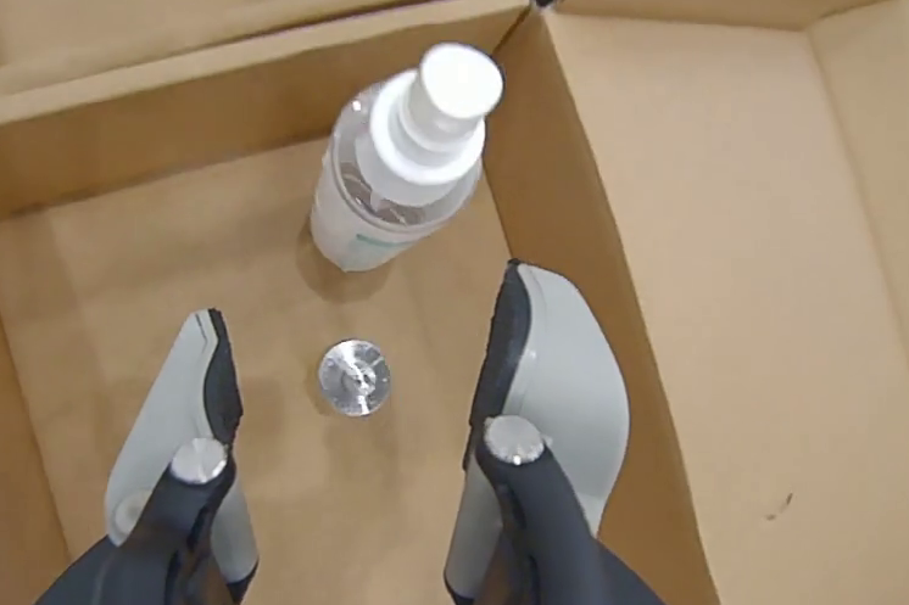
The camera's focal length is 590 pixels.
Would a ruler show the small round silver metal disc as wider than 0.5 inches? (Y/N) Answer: Y
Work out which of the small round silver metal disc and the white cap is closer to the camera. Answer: The white cap is closer to the camera.
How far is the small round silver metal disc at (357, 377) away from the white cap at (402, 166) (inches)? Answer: That's roughly 4.5 inches.
